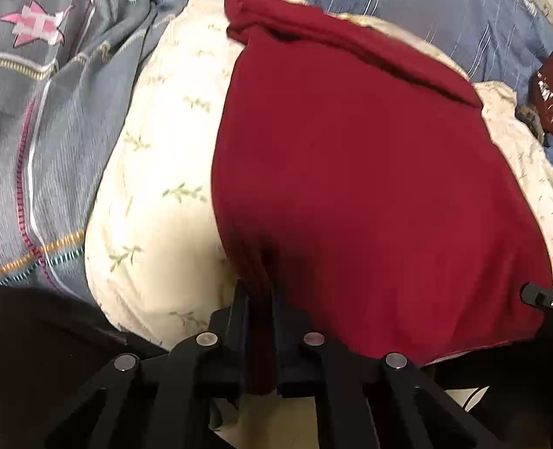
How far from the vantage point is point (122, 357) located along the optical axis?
0.209 feet

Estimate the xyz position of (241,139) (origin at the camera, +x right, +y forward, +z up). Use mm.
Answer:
(-21, 158, 52)

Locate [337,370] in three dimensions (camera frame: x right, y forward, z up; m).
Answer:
(0.017, 0.064, -0.040)

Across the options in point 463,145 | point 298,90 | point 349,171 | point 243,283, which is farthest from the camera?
point 463,145

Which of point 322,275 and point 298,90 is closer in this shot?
point 322,275

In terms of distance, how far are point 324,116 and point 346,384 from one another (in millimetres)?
174

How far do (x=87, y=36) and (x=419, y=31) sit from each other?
59.6 centimetres

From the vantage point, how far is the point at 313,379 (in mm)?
66

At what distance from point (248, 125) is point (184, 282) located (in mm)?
103

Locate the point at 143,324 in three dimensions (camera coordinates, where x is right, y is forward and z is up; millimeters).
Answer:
(-73, 130, -57)

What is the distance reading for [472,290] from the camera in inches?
6.57

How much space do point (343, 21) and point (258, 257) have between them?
0.337m

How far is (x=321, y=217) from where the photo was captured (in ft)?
0.503

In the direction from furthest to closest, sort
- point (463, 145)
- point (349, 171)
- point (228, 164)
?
point (463, 145) → point (349, 171) → point (228, 164)

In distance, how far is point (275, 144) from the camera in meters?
0.162

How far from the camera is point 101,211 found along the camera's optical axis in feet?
0.435

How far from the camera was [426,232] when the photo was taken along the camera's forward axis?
0.557 feet

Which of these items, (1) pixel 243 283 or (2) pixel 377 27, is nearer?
(1) pixel 243 283

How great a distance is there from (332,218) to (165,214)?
0.096 metres

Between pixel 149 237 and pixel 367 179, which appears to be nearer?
pixel 149 237

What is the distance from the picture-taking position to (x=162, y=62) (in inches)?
7.76

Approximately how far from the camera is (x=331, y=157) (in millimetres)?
170

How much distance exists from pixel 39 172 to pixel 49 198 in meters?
0.023
